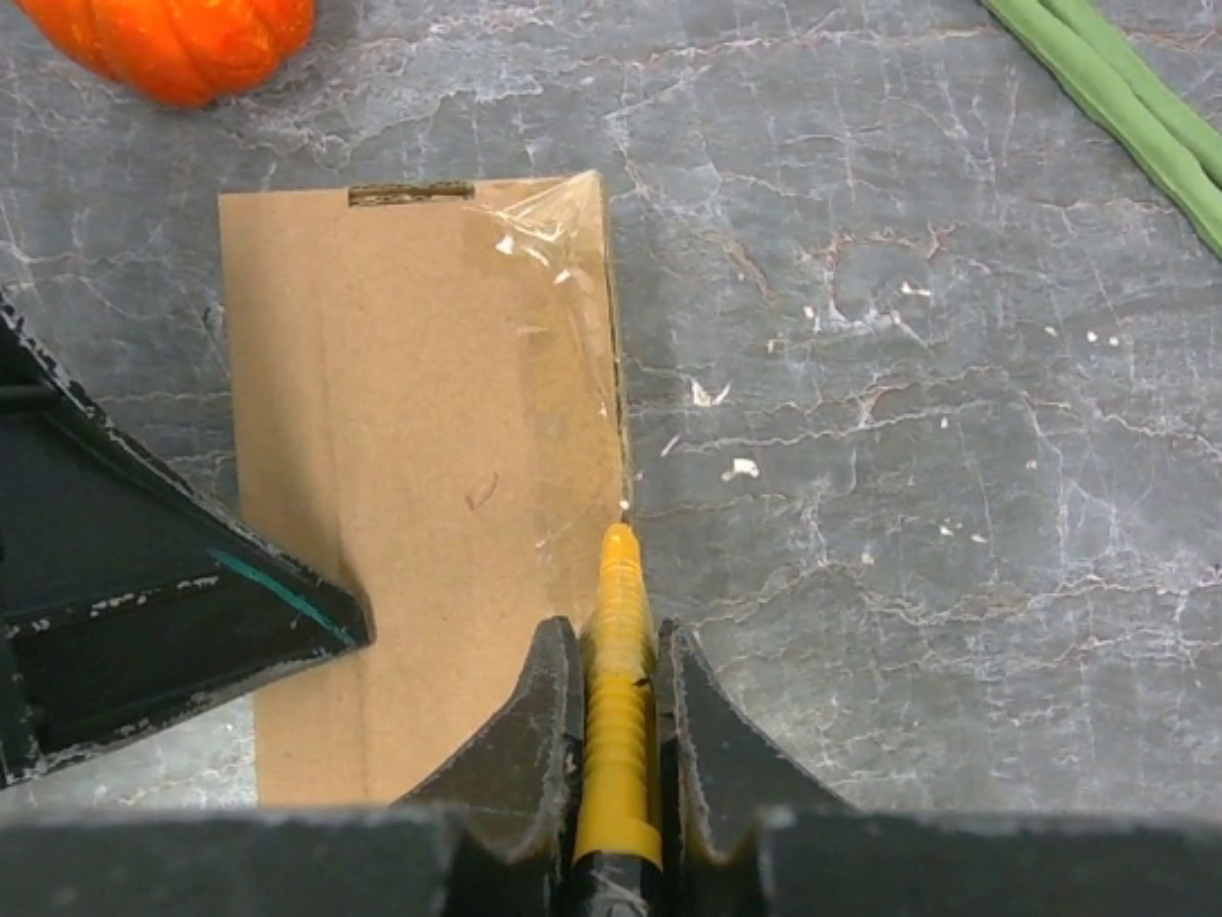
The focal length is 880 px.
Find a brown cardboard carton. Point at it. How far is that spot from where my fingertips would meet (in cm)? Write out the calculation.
Where the fingertips would meet: pixel (623, 648), depth: about 14.9 cm
Brown cardboard carton: pixel (423, 331), depth: about 20.8 cm
Ahead = object depth - fingertip depth = 20.8 - 14.9 = 5.9 cm
Right of the fingertips: about -4.8 cm
Down from the fingertips: about -6.8 cm
Distance = sqrt(ahead^2 + right^2 + down^2) = sqrt(5.9^2 + (-4.8)^2 + (-6.8)^2) = 10.2 cm
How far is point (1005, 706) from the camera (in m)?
0.265
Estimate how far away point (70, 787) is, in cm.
24.6
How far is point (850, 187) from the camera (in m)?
0.268
